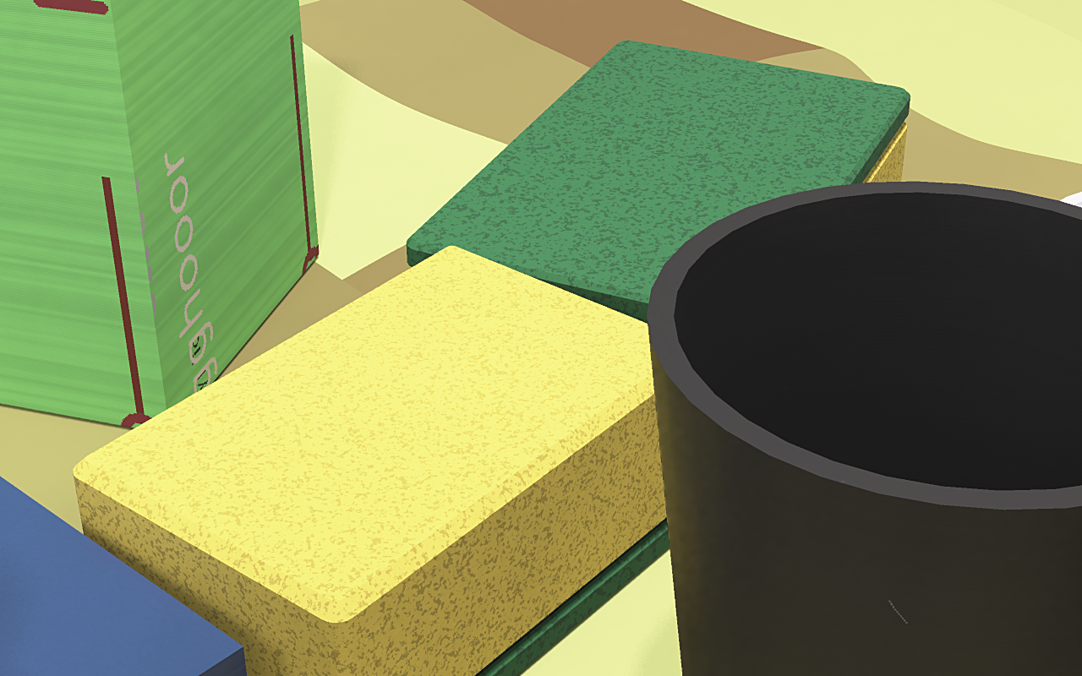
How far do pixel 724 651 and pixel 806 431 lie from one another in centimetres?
4.4

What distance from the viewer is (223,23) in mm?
339

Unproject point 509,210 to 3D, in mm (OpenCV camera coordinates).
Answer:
(-6, -24, 348)

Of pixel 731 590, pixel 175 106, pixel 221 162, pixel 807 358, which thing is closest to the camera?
pixel 731 590

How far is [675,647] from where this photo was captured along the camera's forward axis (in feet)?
0.965

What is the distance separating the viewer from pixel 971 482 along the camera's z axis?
9.57 inches

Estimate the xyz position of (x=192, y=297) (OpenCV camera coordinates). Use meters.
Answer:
(-0.065, -0.008, 0.344)

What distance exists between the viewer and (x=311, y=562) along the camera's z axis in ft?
0.831

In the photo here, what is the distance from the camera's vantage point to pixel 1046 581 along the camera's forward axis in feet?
0.590

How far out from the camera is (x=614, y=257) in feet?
1.091

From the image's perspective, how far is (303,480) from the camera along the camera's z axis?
0.270m

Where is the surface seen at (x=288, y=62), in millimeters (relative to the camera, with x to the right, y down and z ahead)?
(-51, -55, 370)

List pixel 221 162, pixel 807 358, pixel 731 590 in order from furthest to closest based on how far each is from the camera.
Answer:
pixel 221 162, pixel 807 358, pixel 731 590

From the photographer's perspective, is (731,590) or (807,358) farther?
(807,358)

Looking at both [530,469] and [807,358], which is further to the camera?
[530,469]

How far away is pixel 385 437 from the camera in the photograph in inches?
10.97

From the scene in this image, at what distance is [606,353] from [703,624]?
95mm

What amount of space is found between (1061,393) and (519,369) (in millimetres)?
94

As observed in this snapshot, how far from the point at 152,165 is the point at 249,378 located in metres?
0.051

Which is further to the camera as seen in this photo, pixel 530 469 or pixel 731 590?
pixel 530 469

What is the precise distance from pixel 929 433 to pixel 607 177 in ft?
0.428

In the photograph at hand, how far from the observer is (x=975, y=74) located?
0.482 m

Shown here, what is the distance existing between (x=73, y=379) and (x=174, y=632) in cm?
10.2
